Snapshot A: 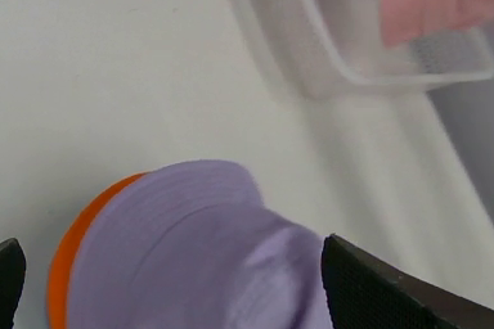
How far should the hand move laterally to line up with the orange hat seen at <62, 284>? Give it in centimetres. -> 7.8 left
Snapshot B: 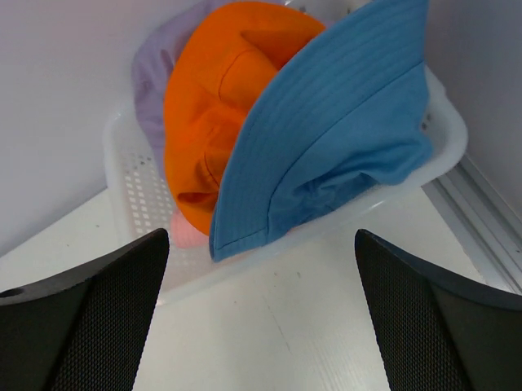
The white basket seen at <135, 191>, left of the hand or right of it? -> left
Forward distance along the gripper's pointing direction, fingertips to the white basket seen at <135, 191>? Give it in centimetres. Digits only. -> 17.2
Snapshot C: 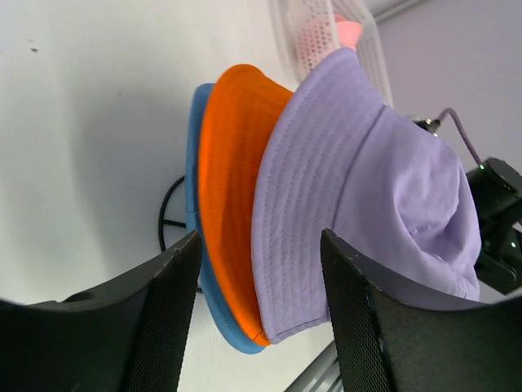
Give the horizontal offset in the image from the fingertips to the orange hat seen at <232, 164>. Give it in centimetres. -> 1.8 left
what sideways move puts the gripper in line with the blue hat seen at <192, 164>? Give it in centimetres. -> 4.4 left
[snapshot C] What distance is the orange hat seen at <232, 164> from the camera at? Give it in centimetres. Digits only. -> 21.3
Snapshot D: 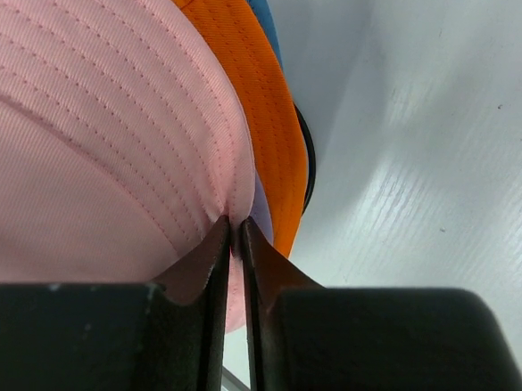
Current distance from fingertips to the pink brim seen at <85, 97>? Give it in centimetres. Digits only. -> 7.3
